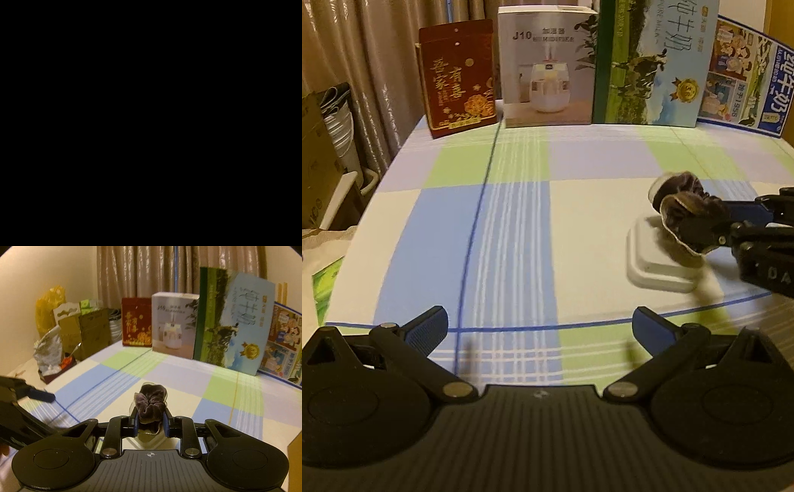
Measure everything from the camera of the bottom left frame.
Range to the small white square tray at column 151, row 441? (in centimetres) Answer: 19.7cm.
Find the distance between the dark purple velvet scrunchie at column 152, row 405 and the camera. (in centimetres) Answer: 12.5cm.
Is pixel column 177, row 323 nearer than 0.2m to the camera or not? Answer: No.
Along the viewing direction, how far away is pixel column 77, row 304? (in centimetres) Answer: 115.8cm.
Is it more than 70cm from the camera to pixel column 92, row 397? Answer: No.
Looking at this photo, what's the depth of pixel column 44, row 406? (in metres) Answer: 0.245m.
